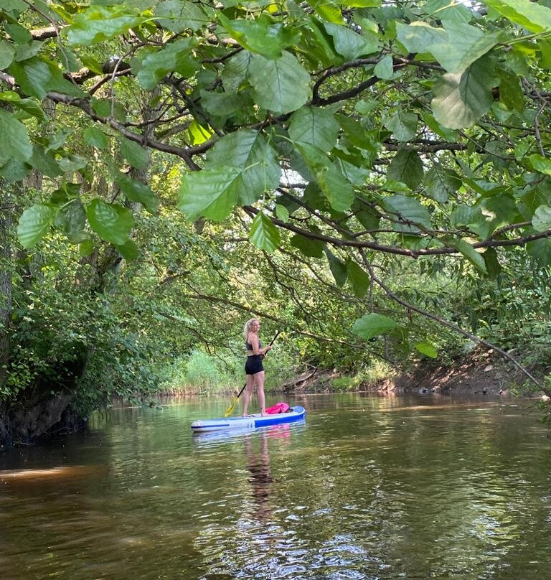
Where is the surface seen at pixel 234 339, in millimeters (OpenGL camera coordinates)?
(-887, -1075, -15211)

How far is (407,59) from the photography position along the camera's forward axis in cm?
136

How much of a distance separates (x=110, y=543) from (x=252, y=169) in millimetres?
5325

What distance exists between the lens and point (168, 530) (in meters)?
6.15

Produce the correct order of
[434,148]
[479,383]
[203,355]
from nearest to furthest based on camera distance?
1. [434,148]
2. [479,383]
3. [203,355]

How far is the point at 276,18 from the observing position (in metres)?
1.27

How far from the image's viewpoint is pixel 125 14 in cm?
108

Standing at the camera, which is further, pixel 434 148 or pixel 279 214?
pixel 434 148

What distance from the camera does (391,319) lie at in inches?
54.2

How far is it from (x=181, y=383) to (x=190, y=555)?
24.2 metres

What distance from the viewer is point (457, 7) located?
1200 mm

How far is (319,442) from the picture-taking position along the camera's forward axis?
1136 cm

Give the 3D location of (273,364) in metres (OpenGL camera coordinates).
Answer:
(-0.07, -2.95, -27.62)

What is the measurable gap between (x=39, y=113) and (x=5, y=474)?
9434mm

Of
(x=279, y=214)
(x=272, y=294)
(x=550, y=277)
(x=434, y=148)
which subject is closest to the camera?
(x=279, y=214)

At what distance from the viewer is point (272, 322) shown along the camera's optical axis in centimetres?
1215

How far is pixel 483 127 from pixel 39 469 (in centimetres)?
946

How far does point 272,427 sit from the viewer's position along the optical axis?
14352 mm

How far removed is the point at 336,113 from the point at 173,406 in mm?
24625

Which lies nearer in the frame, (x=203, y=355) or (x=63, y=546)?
(x=63, y=546)

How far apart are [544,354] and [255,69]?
14385mm

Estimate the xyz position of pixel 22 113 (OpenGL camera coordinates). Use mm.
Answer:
(-574, 401, -1577)

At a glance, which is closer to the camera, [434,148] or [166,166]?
[434,148]
